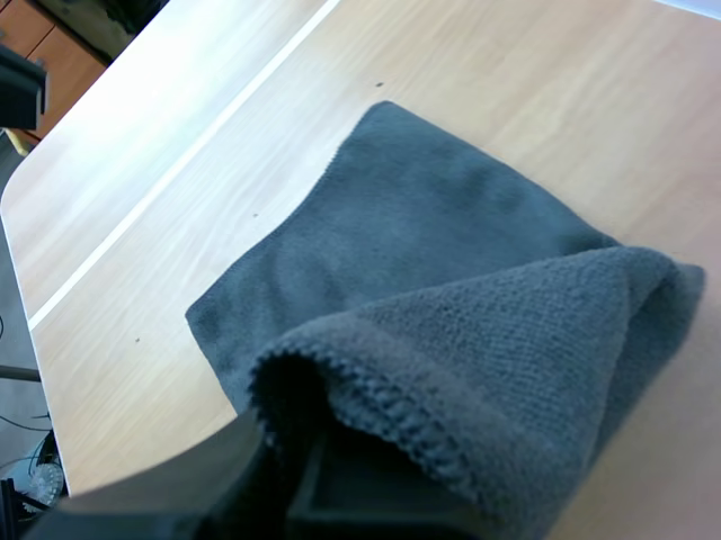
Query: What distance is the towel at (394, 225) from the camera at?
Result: 23.7cm
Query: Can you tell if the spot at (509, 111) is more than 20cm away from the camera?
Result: yes
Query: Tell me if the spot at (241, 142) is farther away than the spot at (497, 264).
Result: yes
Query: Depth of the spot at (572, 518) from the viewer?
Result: 16.6cm
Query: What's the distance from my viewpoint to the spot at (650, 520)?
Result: 15.6cm
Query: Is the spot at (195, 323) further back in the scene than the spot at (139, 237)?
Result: no
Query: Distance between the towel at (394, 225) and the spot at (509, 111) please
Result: 9.0cm
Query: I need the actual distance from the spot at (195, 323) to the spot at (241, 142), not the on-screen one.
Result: 14.5cm
